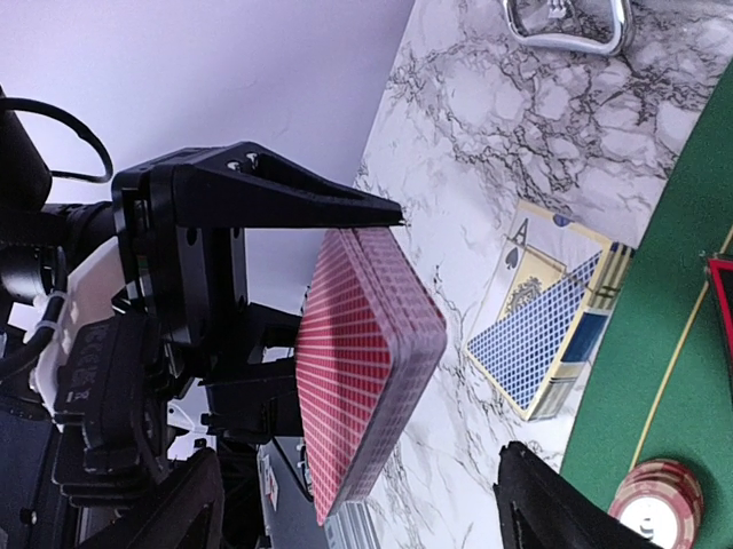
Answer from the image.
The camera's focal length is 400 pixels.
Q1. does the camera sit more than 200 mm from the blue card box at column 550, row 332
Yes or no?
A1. no

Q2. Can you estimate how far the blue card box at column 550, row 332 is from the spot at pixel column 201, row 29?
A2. roughly 47.8 cm

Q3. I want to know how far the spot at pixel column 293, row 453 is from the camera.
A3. roughly 56.4 cm

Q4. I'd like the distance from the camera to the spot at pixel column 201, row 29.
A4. roughly 38.7 cm

